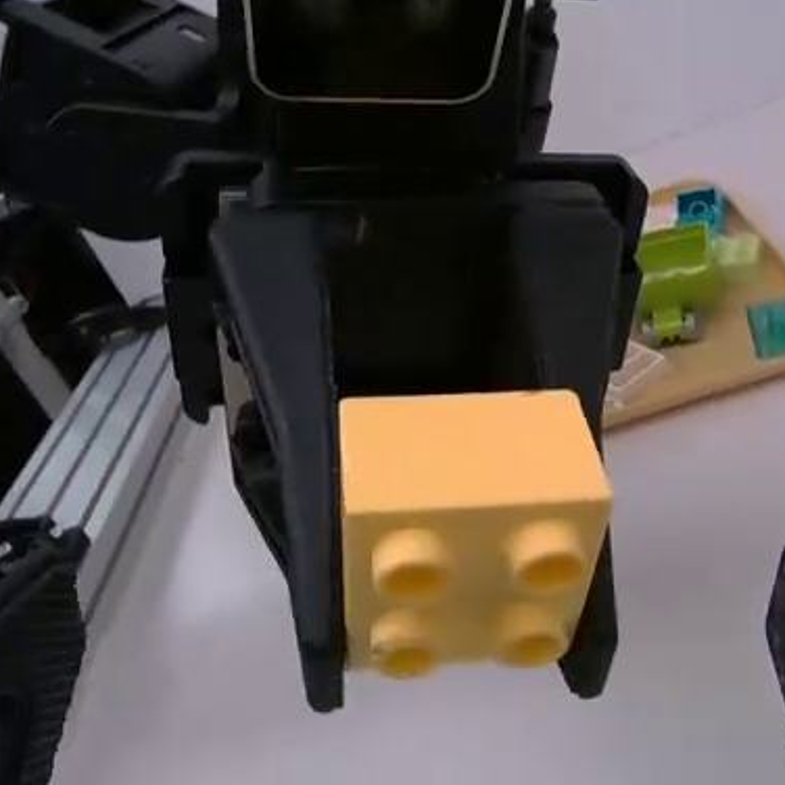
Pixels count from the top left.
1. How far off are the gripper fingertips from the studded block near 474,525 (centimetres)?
1.0 cm
